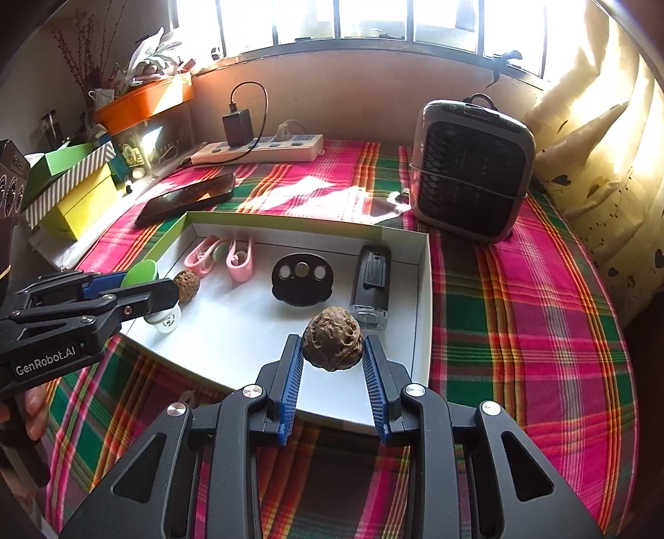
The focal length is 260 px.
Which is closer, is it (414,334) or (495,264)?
(414,334)

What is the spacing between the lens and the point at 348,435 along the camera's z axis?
130 millimetres

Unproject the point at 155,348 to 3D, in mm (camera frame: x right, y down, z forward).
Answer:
(-143, 57, 168)

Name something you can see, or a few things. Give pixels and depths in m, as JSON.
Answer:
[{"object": "brown walnut", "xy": [333, 338], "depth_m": 0.104}, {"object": "black flashlight", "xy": [371, 277], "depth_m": 0.179}, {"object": "green lid", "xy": [140, 272], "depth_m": 0.130}, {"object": "black phone", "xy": [186, 199], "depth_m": 0.307}, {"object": "black disc", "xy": [302, 278], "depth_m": 0.188}, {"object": "small heater", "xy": [470, 166], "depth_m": 0.183}]

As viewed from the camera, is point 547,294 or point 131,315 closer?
point 131,315

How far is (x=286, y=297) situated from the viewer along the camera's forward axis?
18.7 centimetres

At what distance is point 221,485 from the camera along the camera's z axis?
41 mm

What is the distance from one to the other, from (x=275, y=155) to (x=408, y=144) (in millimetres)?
263

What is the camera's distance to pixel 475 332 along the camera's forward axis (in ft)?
0.56

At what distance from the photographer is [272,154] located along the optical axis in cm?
38.2

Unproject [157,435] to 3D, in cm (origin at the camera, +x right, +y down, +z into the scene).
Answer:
(-5.0, 4.5, 5.0)

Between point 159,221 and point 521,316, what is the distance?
0.44m

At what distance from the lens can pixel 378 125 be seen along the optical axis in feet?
1.45

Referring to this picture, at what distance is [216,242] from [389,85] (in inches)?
16.80

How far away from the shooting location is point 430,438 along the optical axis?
0.06 m

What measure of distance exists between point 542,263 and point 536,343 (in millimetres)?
114

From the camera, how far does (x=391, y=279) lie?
8.05 inches

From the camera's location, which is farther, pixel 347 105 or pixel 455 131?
pixel 347 105
